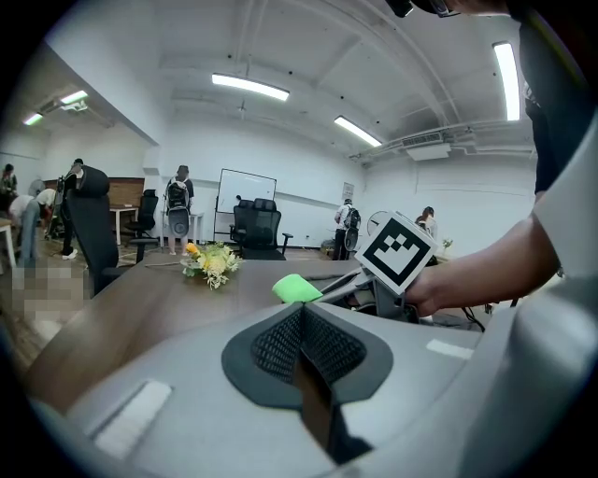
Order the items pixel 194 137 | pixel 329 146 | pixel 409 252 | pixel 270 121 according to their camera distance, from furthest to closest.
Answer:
pixel 329 146
pixel 270 121
pixel 194 137
pixel 409 252

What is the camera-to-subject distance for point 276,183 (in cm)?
299.9

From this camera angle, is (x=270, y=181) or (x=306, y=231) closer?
(x=270, y=181)

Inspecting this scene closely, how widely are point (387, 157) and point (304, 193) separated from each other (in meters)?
2.74

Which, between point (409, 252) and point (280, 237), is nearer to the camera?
point (409, 252)

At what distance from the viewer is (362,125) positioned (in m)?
2.59

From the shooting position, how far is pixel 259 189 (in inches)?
112.36

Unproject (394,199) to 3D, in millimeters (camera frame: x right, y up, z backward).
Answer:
(2545, 972, -3347)

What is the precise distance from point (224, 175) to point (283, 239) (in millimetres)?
2000

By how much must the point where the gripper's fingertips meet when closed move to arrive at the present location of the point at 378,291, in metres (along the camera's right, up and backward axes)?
(0.076, -0.008, -0.025)

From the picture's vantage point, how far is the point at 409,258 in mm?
118

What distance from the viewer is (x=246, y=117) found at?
8.138ft

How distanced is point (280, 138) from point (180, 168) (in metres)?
2.28

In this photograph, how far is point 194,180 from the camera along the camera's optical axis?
8.084ft

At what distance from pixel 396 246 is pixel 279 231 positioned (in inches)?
135.13

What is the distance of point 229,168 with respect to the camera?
269.5cm

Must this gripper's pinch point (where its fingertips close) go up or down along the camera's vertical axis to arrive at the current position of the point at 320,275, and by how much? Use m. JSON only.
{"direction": "down", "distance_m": 0.076}

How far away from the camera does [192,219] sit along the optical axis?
2.50 m

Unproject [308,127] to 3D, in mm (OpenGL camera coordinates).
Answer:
(193, 2572, -2876)

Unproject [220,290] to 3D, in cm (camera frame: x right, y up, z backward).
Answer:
(-22.4, -15.7, -35.0)

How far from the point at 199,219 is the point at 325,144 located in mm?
3676

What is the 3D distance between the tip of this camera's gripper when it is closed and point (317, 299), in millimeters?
103

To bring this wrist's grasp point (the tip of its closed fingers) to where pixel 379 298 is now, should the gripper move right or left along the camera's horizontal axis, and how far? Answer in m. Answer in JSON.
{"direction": "right", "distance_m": 0.077}

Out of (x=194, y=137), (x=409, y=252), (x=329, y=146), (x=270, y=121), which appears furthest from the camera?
(x=329, y=146)

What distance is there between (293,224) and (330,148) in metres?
2.39

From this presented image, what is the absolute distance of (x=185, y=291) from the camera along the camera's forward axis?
29.8cm
